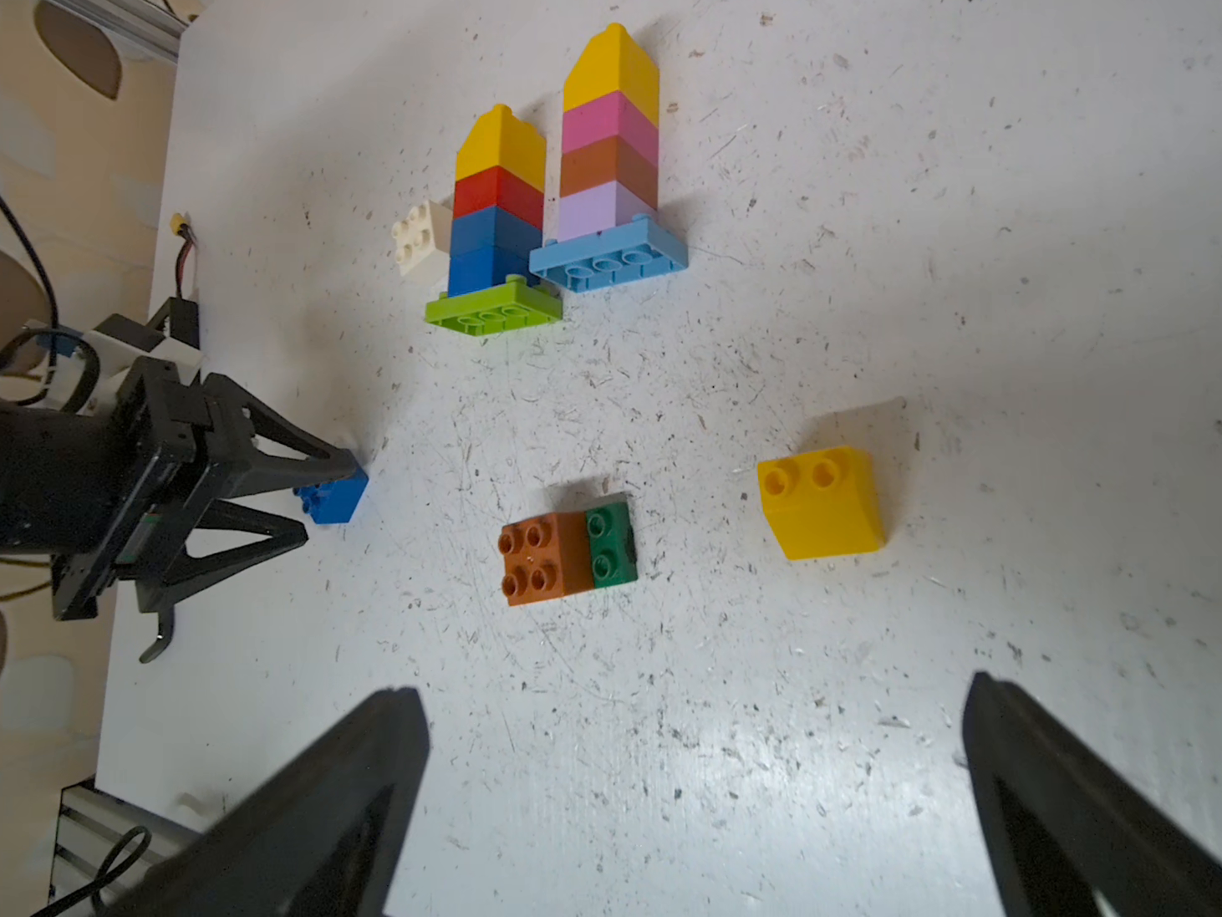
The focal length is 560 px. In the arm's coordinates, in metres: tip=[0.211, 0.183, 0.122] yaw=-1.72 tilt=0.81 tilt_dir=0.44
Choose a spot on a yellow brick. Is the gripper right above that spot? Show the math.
Yellow brick: pixel (818, 490)
Going straight down, the gripper lands at: (858, 620)
Error right in the image ≈ -0.002 m
Error up in the image ≈ 0.041 m
Image right, in the arm's axes = (cos(yaw), sin(yaw)) = (cos(-1.72), sin(-1.72)) = (-0.149, -0.989)
Image up, in the arm's axes = (-sin(yaw), cos(yaw)) = (0.989, -0.149)
Move = error right * image right + error up * image up = -0.002 * (-0.149, -0.989) + 0.041 * (0.989, -0.149) = (0.041, -0.004) m
Goal = tip + move = (0.211, 0.183) + (0.041, -0.004) = (0.252, 0.179) m
Distance to move = sqrt(0.041^2 + (-0.004)^2) = 0.041 m
Lined up (within 0.02 m)? 0.041 >= 0.02, so no
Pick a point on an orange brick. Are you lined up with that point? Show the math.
Orange brick: pixel (546, 556)
Going straight down, the gripper lands at: (858, 620)
Error right in the image ≈ -0.119 m
Error up in the image ≈ 0.018 m
Image right, in the arm's axes = (cos(yaw), sin(yaw)) = (cos(-1.72), sin(-1.72)) = (-0.149, -0.989)
Image up, in the arm's axes = (-sin(yaw), cos(yaw)) = (0.989, -0.149)
Move = error right * image right + error up * image up = -0.119 * (-0.149, -0.989) + 0.018 * (0.989, -0.149) = (0.036, 0.115) m
Goal = tip + move = (0.211, 0.183) + (0.036, 0.115) = (0.247, 0.298) m
Distance to move = sqrt(0.036^2 + 0.115^2) = 0.121 m
Lined up (within 0.02 m)? 0.121 >= 0.02, so no
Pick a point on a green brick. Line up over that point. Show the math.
Green brick: pixel (613, 546)
Going straight down, the gripper lands at: (858, 620)
Error right in the image ≈ -0.098 m
Error up in the image ≈ 0.022 m
Image right, in the arm's axes = (cos(yaw), sin(yaw)) = (cos(-1.72), sin(-1.72)) = (-0.149, -0.989)
Image up, in the arm's axes = (-sin(yaw), cos(yaw)) = (0.989, -0.149)
Move = error right * image right + error up * image up = -0.098 * (-0.149, -0.989) + 0.022 * (0.989, -0.149) = (0.036, 0.094) m
Goal = tip + move = (0.211, 0.183) + (0.036, 0.094) = (0.247, 0.277) m
Distance to move = sqrt(0.036^2 + 0.094^2) = 0.101 m
Lined up to begin with (within 0.02 m)? 0.101 >= 0.02, so no
